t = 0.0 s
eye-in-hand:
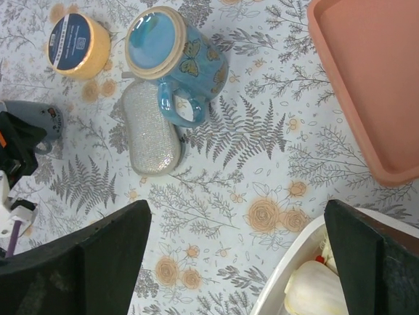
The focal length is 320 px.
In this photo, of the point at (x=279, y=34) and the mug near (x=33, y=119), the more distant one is the mug near (x=33, y=119).
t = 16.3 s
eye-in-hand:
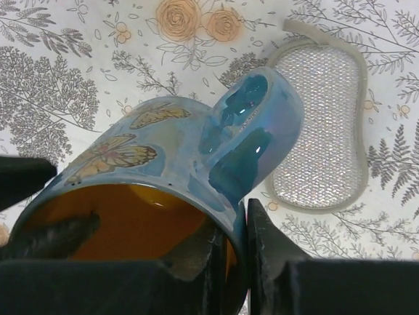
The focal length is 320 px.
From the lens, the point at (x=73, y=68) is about 30.2 cm away.
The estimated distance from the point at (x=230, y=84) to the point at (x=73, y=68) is 14.5 cm.
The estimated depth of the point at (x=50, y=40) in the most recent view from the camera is 30.1 cm.
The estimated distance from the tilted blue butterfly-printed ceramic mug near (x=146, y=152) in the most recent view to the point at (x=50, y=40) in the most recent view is 24.6 cm.
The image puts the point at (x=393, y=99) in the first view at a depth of 32.4 cm.
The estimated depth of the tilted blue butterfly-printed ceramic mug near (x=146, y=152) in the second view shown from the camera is 11.4 cm.
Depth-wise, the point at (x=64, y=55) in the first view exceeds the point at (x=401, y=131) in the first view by 22.0 cm.
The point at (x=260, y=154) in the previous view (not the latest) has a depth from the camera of 40.7 cm.
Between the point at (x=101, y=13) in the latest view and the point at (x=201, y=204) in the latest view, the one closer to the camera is the point at (x=201, y=204) in the latest view.
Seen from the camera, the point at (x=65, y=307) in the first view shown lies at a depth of 8.1 cm.
